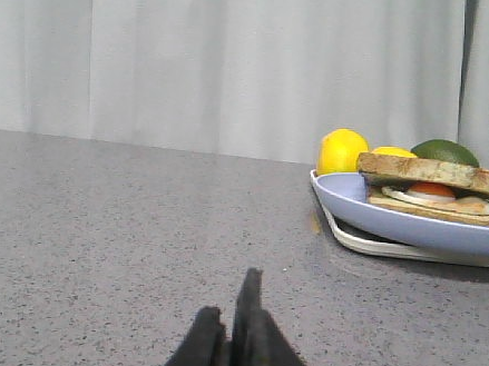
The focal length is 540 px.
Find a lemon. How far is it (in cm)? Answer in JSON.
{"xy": [343, 145], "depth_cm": 63.9}
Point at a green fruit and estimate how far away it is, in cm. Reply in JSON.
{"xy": [437, 148], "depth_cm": 65.4}
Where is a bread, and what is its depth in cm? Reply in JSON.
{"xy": [395, 170], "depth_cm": 49.9}
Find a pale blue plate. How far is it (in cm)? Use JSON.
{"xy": [462, 243], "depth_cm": 41.9}
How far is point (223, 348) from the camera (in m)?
0.11
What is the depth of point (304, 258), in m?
0.44
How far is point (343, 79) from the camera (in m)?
0.75
